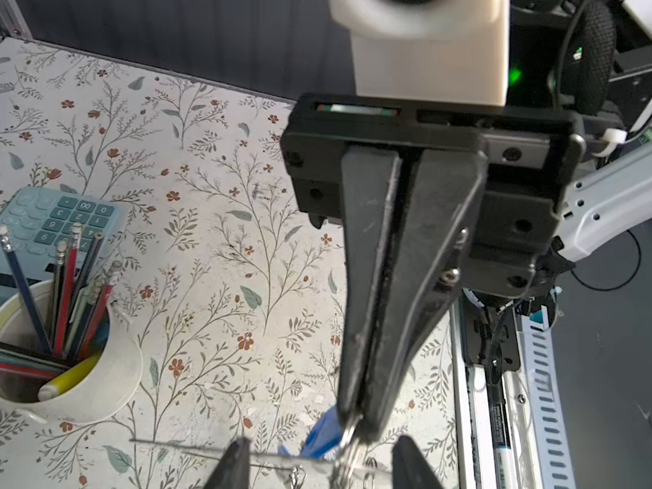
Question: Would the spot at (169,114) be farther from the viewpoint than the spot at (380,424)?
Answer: yes

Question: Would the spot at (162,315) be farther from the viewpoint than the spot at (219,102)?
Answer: no

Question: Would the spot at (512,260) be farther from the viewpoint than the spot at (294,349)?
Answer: no

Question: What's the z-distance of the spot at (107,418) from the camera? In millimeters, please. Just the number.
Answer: 381

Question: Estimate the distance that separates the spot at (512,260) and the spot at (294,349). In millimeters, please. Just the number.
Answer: 333

